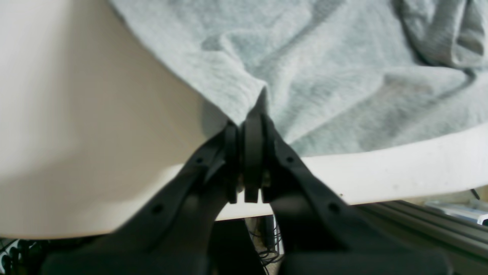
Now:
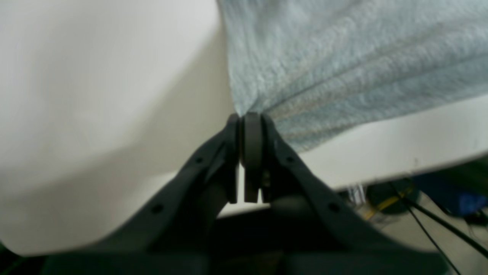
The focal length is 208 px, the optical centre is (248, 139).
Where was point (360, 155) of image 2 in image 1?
hidden
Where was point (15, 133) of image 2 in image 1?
out of view
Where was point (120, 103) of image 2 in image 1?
[14, 45]
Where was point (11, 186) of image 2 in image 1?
out of view
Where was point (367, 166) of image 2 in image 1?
hidden
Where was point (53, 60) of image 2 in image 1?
out of view
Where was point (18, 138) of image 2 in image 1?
out of view
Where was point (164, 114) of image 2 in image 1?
[76, 75]
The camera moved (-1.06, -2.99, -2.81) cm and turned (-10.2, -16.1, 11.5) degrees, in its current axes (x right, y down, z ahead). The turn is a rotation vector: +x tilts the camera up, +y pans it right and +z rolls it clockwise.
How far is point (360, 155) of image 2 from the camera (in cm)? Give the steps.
Match in image 1: hidden, so can't triangulate
Depth ≈ 18.6 cm
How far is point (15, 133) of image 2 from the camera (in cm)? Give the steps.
Match in image 1: out of view, so can't triangulate
Depth ≈ 22.0 cm
